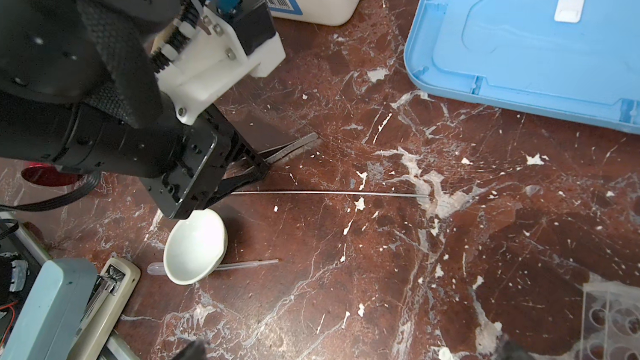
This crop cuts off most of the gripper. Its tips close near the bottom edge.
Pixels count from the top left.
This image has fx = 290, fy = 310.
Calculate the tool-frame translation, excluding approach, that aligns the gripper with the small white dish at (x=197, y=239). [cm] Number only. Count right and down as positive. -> [-14.1, 7.8]
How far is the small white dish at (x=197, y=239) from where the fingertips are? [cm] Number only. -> 23.2
